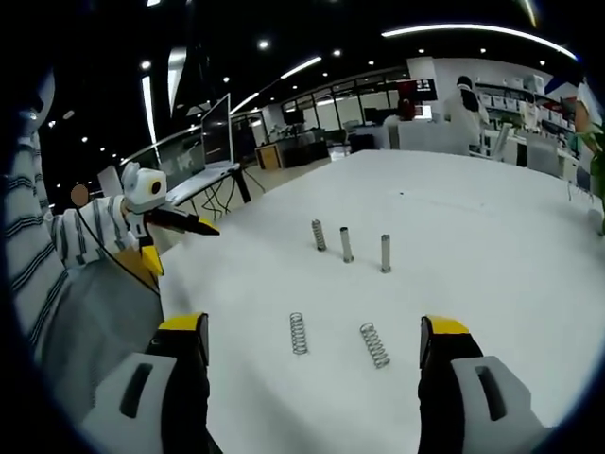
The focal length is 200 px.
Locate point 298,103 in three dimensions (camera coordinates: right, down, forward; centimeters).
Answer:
(-37.4, -386.2, 518.8)

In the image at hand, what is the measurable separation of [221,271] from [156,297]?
0.171m

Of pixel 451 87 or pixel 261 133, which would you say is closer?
pixel 451 87

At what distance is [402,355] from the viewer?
160 mm

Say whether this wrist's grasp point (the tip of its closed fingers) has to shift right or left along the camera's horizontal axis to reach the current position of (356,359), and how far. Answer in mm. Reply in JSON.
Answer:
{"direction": "right", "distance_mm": 43}

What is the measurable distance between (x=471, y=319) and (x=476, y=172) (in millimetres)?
629

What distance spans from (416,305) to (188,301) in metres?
0.366

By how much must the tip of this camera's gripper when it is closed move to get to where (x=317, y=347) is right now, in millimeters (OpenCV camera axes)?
(3, 67, 70)

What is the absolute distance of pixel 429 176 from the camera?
0.554 metres

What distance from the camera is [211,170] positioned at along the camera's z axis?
0.693 metres

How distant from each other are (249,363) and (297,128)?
5.646m

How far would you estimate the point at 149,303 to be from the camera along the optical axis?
0.933 ft

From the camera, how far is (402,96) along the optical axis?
2426 millimetres

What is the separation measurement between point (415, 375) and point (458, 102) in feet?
8.405

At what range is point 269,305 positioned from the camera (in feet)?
0.873

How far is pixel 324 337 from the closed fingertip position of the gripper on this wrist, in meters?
0.100

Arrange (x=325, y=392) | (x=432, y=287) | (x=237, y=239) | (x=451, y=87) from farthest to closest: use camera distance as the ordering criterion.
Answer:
(x=451, y=87) → (x=237, y=239) → (x=432, y=287) → (x=325, y=392)

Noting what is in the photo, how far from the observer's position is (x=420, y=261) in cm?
26.8

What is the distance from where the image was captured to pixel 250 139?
5359 millimetres

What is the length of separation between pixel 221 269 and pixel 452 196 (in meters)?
0.564

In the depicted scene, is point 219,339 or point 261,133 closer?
point 219,339

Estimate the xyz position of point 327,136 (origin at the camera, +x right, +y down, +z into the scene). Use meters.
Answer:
(0.467, -2.609, 5.097)

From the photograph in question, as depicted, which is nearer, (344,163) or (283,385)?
(283,385)

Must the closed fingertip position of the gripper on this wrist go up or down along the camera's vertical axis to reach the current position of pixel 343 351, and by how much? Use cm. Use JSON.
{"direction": "down", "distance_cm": 6.6}

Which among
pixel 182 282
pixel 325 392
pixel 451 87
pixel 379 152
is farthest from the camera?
pixel 451 87

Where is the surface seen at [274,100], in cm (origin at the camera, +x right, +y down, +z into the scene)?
(-110.5, -400.6, 515.6)

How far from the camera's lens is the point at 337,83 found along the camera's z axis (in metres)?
4.584
